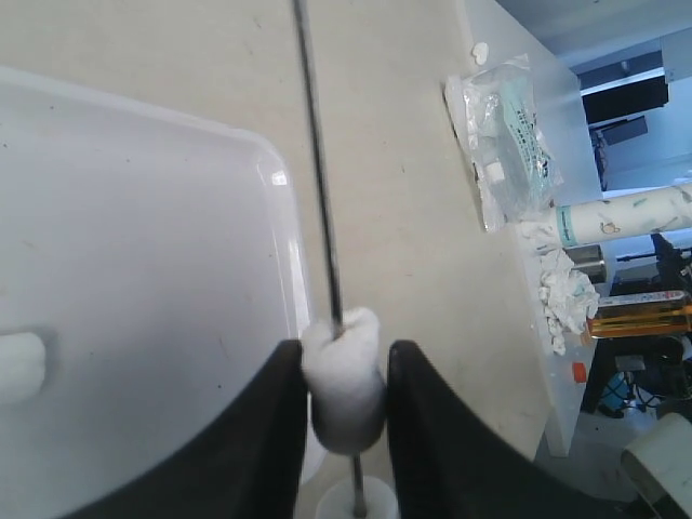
which one is more distant the spot at <650, 333> or the plastic bag at <508, 120> The spot at <650, 333>
Give the 3D distance separating the plastic bag at <508, 120> and the spot at <650, 333>. [cm] 70.8 centimeters
Report the depth value at the spot at <439, 76>. [cm] 66.9 centimeters
If I'm looking through this camera, how far away is the spot at <368, 75>? [cm] 49.1 centimeters
Camera-to-spot at <496, 474> range? [cm] 6.9 centimeters
Figure out whether the spot at <64, 393> or the spot at <186, 409> is nearer the camera. The spot at <64, 393>
Along the viewing direction, how far away is the spot at <585, 291>? [cm] 90.6 centimeters
